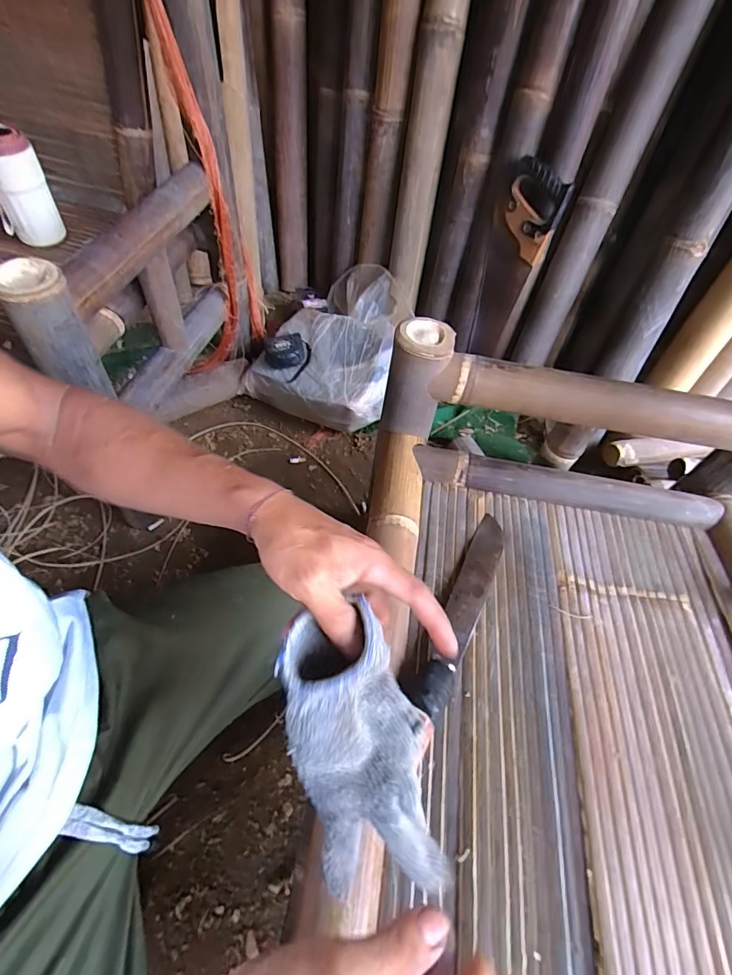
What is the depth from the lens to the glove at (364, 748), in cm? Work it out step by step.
Edges: (303, 610), (347, 898)
True size across the line of sight: about 19.5 cm
Size in the image = sqrt((347 - 303)^2 + (898 - 610)^2) = 291 px
Focal length: about 450 px
Distance from the camera = focal length * true size / size in the image = 450 * 19.5 / 291 = 30.2 cm
